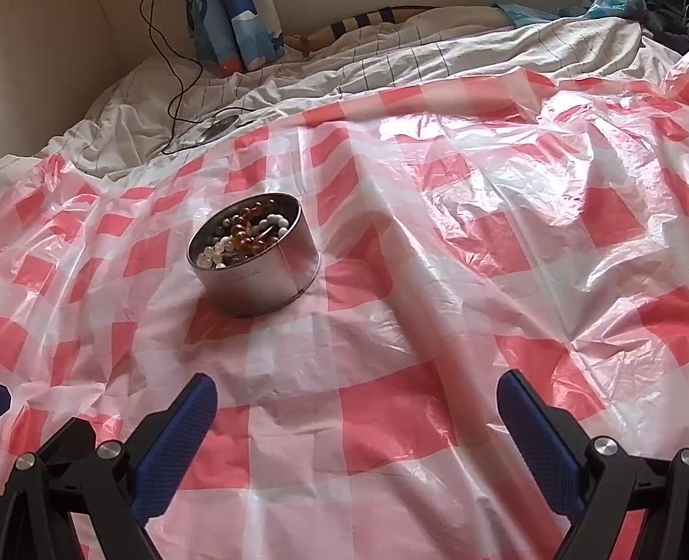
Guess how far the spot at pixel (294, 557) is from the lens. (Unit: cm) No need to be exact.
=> about 12 centimeters
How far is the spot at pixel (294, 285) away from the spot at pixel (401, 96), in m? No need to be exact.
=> about 0.32 meters
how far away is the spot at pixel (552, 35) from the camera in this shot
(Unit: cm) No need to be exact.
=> about 51 centimeters
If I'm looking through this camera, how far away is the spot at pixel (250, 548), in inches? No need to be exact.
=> about 5 inches
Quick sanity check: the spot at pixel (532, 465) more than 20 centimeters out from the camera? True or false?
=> false
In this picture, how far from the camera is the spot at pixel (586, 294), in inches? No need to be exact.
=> about 7 inches
